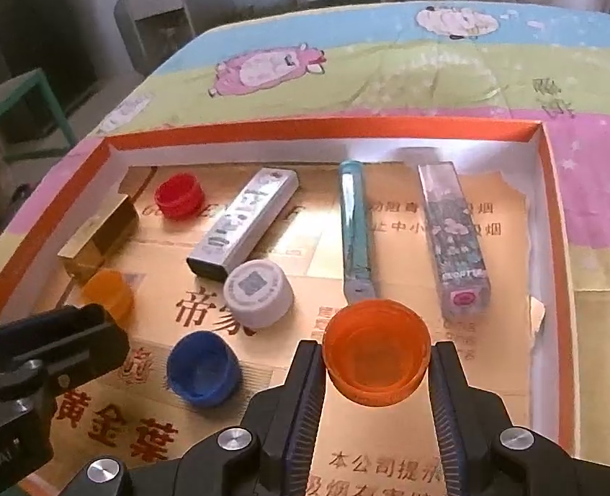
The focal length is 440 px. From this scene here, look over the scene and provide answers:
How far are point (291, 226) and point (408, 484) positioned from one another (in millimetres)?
143

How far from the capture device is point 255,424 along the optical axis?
3.42 inches

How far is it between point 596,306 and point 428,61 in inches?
10.17

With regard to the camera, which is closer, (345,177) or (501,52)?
(345,177)

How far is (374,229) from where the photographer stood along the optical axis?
0.219m

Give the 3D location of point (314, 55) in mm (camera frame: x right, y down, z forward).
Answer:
(4, -185, 403)

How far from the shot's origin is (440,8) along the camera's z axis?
43.6 centimetres

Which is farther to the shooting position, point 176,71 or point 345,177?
point 176,71

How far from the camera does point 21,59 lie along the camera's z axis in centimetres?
199.4

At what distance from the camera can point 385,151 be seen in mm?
245

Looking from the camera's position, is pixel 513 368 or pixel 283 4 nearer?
pixel 513 368

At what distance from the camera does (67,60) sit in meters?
2.306

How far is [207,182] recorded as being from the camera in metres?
0.286

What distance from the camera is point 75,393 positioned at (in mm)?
198

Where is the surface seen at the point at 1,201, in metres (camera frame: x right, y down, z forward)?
(-1.376, -0.191, 1.646)

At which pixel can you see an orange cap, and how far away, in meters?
[377,355], 0.122 meters

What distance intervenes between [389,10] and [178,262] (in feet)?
1.284

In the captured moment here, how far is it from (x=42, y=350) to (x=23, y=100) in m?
2.631
